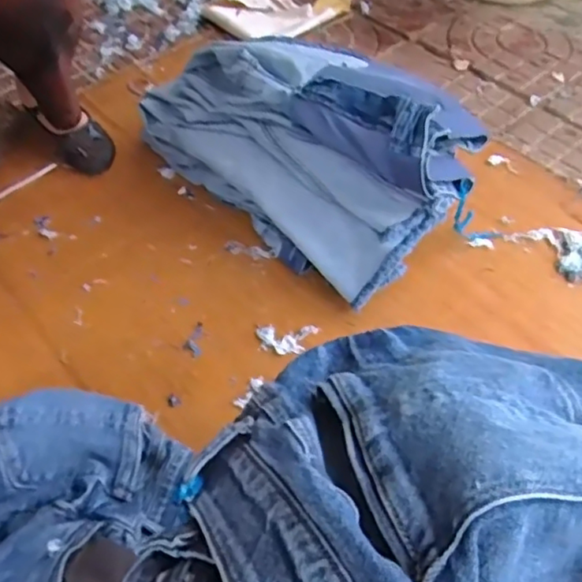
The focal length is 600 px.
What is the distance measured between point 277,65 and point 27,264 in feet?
1.561

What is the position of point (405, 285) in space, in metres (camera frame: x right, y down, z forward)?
(0.157, -0.008, 0.825)

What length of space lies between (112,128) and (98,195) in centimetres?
17.4

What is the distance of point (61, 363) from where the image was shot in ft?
2.601

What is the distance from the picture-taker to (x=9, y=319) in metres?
0.848

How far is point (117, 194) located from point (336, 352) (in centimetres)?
72.9

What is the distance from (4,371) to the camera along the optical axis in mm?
783

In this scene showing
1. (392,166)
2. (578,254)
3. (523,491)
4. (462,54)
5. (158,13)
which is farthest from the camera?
(158,13)

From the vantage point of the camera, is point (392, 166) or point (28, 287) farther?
point (28, 287)

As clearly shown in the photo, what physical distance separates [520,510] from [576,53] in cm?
127.7

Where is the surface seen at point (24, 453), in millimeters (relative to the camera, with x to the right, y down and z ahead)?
(-276, 168, 624)

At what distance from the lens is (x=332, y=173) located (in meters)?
0.823

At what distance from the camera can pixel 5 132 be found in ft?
3.627

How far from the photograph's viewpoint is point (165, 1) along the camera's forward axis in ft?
4.744

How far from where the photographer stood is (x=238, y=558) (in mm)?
260

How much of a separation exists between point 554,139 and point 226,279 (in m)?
0.649

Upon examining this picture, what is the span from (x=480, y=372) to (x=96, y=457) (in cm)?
46.7

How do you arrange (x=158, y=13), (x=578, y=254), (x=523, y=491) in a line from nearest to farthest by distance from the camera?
(x=523, y=491) < (x=578, y=254) < (x=158, y=13)

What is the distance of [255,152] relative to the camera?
0.868m

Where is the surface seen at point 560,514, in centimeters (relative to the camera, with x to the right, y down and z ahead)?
(10.4, 8.7, 23.4)

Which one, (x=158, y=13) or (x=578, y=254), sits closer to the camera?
(x=578, y=254)

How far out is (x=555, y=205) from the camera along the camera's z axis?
37.31 inches

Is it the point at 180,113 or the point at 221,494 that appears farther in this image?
the point at 180,113
